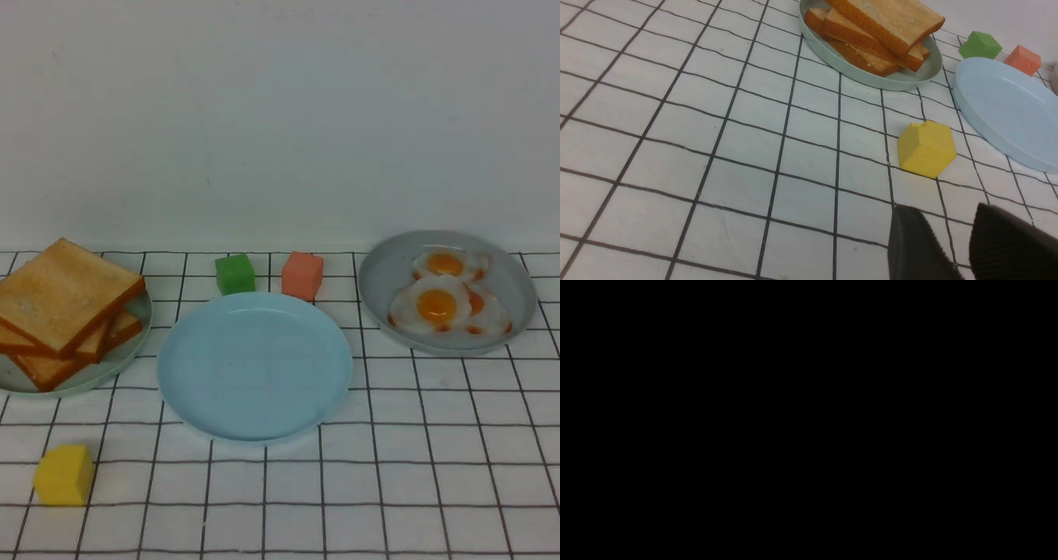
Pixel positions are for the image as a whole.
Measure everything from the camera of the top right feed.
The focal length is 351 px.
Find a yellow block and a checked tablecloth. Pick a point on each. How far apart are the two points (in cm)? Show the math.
Yellow block: pixel (926, 149), depth ~ 28.2 cm
Checked tablecloth: pixel (715, 136), depth ~ 25.0 cm
Gap in the image plane ~ 16.0 cm
Depth gap = 28.2 - 25.0 = 3.2 cm
Total distance = sqrt(gap in the image plane**2 + depth gap**2) = sqrt(16.0**2 + 3.2**2) = 16.3 cm
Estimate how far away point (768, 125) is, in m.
0.277
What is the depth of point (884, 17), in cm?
37.2
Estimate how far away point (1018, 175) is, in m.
0.356
